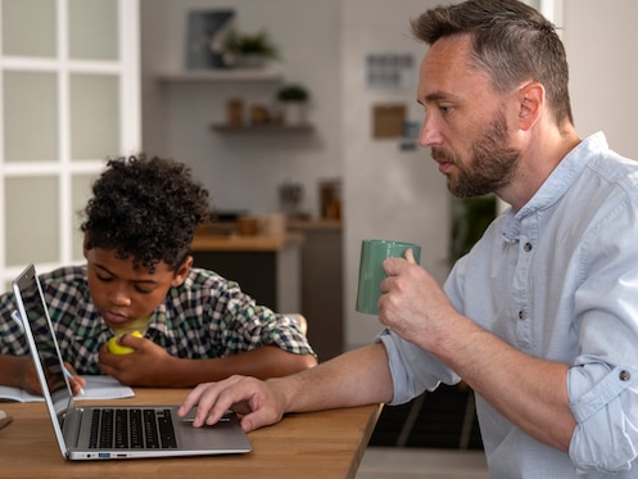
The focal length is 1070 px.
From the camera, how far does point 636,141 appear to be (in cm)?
301

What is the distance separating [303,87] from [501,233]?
5.94 m

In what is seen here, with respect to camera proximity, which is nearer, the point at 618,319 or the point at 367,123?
the point at 618,319

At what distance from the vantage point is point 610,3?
3.08 metres

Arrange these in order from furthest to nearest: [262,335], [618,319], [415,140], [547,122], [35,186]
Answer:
[415,140], [35,186], [262,335], [547,122], [618,319]

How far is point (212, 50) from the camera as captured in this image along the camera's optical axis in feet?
25.1

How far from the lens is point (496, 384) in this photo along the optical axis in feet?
4.83

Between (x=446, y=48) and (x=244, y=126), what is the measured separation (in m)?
5.86

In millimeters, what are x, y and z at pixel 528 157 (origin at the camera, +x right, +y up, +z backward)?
(336, 132, -1706)

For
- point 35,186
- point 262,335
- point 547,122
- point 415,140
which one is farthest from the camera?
point 415,140

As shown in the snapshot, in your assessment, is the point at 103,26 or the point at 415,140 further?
the point at 415,140

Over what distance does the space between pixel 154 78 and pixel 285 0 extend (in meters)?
1.09

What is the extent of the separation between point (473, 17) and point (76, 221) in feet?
9.23

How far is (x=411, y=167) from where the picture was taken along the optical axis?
6852 millimetres

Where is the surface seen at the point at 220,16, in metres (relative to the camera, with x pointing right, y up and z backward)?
(-0.71, 1.61, -7.69)

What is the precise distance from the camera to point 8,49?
13.2 ft

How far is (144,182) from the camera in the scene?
221 centimetres

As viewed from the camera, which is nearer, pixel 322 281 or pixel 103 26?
pixel 103 26

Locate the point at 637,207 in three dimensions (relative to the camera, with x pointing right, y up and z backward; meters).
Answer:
(0.44, 0.04, -1.48)

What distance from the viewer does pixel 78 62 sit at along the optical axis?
164 inches

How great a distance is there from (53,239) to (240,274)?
167 cm

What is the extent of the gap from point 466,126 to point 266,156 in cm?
613

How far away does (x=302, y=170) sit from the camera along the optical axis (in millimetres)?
7708
